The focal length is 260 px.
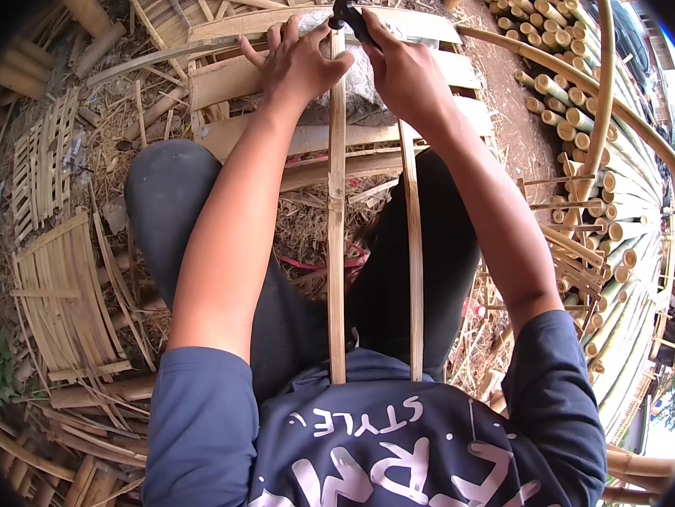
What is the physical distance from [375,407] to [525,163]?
130.3 cm

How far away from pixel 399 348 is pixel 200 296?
1.000 ft

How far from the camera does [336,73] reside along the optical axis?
0.262 metres

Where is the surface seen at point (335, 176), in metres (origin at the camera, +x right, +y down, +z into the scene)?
(-0.002, -0.089, 0.291)

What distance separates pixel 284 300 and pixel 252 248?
145 millimetres

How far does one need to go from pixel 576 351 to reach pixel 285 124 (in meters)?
0.382

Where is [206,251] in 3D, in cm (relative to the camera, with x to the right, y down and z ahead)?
(-10.9, -0.3, 19.7)

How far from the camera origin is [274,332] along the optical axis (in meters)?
0.327

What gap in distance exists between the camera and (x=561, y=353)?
161 millimetres

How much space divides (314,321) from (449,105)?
0.353 metres

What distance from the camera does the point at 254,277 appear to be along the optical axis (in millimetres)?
235

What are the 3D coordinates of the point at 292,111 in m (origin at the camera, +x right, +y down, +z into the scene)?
(-0.047, -0.151, 0.244)

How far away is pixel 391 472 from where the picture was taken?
15.4cm

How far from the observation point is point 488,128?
45.3 cm

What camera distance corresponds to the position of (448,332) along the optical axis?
1.197 feet

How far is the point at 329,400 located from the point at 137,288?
635mm

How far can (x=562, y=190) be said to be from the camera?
101.3cm

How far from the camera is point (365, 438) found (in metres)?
0.217
